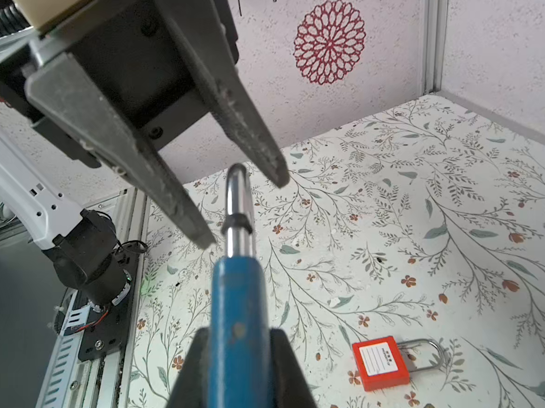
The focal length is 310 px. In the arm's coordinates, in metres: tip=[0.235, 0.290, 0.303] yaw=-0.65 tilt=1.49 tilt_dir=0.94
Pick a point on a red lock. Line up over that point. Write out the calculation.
Red lock: at (380, 363)
Going straight down, the gripper lands at: (238, 346)
Offset right in the image ≈ 0.080 m
Offset up in the image ≈ 0.118 m (as if seen from straight overhead; perspective puts the point's pixel below the landing spot)
Image right, in the arm's axes = (cos(yaw), sin(yaw)) = (cos(-0.65), sin(-0.65)) = (0.796, -0.605)
Image up, in the arm's axes = (-sin(yaw), cos(yaw)) = (0.605, 0.796)
Move = offset right × image right + offset up × image up = 0.080 × (0.796, -0.605) + 0.118 × (0.605, 0.796) = (0.135, 0.046) m
New position = tip + move = (0.235, 0.290) + (0.135, 0.046) = (0.370, 0.336) m
Length of the move = √(0.135² + 0.046²) = 0.143 m
Lined up to begin with (within 0.02 m)? 0.143 ≥ 0.02, so no
